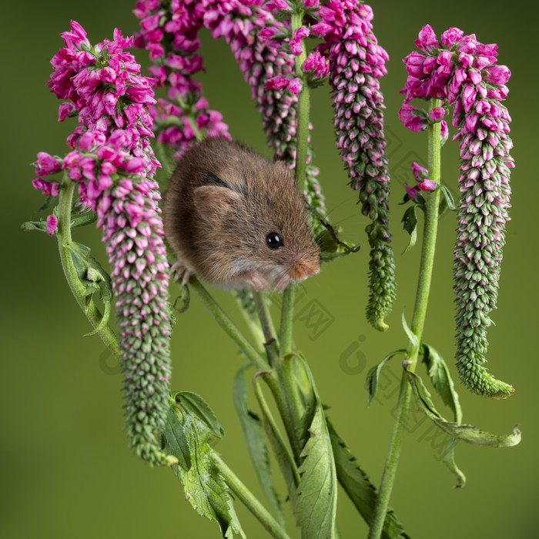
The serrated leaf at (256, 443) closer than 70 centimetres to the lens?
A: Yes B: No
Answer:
A
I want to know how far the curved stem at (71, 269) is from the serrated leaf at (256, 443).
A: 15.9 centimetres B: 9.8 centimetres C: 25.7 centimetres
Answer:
B
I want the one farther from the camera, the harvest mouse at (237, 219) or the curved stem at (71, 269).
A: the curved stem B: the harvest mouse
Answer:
B
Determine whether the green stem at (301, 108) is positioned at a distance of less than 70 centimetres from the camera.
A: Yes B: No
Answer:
A
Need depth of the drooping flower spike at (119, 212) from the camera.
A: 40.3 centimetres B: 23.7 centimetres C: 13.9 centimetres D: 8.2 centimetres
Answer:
B
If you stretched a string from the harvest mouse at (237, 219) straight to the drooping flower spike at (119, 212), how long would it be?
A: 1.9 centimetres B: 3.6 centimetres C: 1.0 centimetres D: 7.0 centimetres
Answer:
D
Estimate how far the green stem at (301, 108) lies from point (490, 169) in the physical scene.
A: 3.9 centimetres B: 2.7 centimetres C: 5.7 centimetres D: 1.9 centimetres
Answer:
C
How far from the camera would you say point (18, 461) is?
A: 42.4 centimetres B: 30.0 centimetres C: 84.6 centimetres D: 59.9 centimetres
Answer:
A
